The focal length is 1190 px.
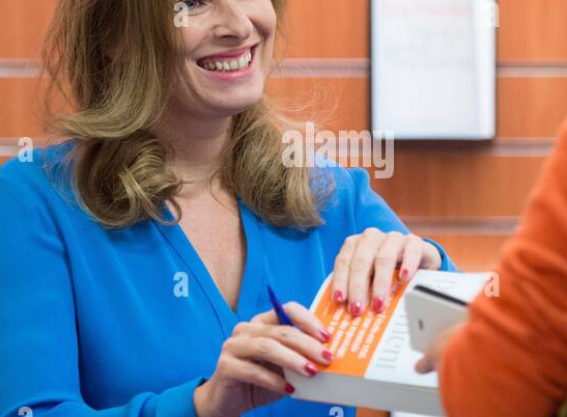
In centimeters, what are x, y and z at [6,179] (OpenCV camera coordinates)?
(-44, -5, 193)

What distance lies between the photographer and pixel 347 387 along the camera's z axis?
1443 mm

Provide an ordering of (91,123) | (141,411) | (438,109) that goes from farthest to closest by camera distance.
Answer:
1. (438,109)
2. (91,123)
3. (141,411)

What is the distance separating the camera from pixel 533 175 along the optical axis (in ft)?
12.1

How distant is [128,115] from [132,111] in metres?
0.01

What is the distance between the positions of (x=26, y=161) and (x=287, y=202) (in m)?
0.46

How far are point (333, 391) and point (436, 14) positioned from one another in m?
2.35

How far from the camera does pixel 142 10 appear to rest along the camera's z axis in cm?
201

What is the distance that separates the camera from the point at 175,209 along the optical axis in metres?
2.04

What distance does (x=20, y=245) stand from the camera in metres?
1.85

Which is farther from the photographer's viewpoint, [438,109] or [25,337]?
[438,109]

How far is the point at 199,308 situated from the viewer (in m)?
1.95

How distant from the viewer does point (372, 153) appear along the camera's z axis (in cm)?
371

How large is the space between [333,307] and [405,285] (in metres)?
0.13

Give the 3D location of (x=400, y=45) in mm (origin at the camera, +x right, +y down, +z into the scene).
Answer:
(360, -501, 3640)

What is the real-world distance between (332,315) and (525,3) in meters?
2.34

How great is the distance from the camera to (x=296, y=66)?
3741mm

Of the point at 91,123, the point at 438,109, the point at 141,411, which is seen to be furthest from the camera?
the point at 438,109

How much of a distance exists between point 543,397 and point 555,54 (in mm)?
2841

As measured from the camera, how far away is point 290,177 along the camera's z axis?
2.16 m

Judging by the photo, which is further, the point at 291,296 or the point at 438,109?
the point at 438,109

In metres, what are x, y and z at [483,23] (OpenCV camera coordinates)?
(0.61, -0.57, 3.61)

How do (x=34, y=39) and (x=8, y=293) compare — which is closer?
(x=8, y=293)
